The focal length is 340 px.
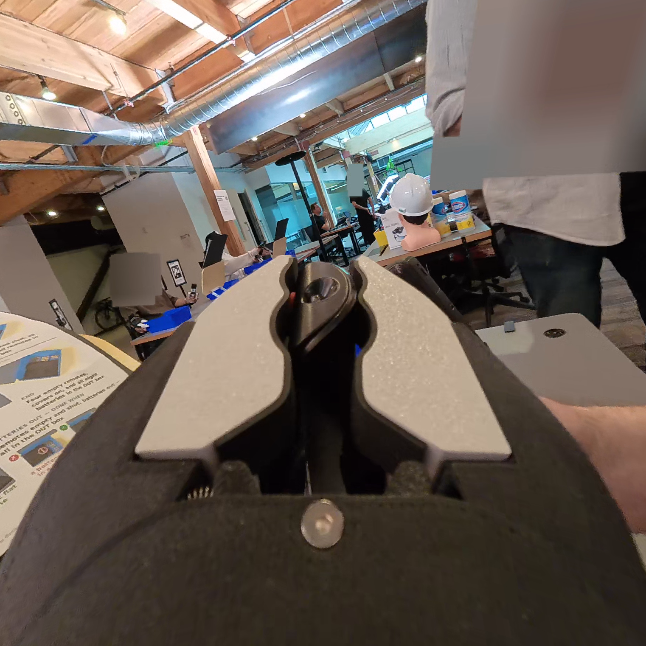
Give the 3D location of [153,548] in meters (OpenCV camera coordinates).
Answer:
(-0.023, 0.030, 0.050)

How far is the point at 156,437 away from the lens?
67 mm

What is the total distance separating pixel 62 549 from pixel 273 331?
0.054 meters

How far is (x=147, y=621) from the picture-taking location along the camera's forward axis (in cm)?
4.5

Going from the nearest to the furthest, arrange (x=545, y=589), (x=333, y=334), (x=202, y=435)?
(x=545, y=589), (x=202, y=435), (x=333, y=334)

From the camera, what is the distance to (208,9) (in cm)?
292.0

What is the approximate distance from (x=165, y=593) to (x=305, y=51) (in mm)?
4249

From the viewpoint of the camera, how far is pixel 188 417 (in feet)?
0.231

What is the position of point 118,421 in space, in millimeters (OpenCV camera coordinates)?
(-40, 19, 70)

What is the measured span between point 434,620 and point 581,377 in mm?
600

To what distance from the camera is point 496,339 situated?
697mm

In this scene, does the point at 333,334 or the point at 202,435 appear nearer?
the point at 202,435

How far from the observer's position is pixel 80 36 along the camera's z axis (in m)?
3.014

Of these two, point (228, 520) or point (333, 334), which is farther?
point (333, 334)

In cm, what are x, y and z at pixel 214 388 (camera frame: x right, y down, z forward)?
(-2.4, 1.3, 7.6)

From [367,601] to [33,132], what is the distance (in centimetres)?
424.1

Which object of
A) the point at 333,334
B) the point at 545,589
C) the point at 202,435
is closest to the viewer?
the point at 545,589

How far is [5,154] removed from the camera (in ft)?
13.467

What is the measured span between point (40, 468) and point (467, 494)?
1.266 feet

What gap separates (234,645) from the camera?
0.141ft

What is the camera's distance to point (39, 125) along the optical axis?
2826mm
